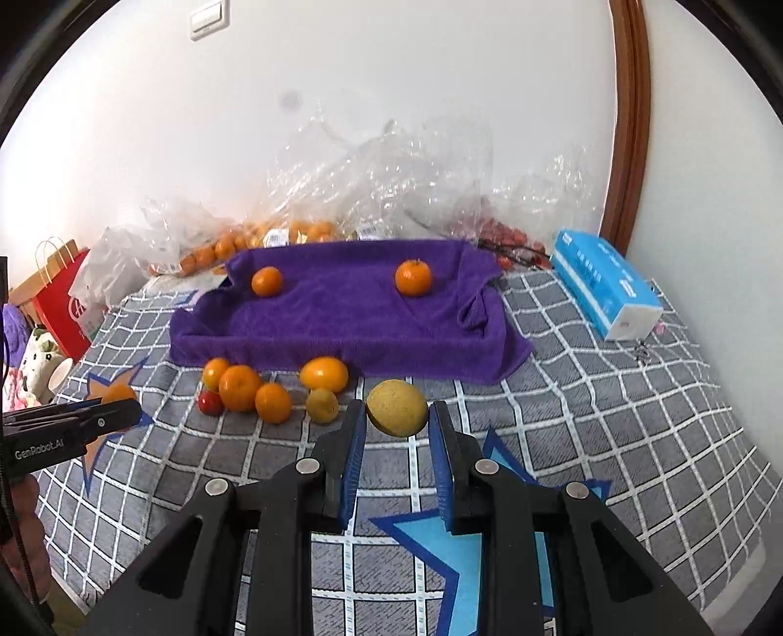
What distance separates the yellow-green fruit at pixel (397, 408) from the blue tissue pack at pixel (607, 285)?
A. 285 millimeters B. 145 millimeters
A

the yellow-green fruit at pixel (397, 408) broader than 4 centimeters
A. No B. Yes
A

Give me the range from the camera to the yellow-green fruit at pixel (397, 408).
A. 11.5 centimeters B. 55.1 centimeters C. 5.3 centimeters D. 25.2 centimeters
A

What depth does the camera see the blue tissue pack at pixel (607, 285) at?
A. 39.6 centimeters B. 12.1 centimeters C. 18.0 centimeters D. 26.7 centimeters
D

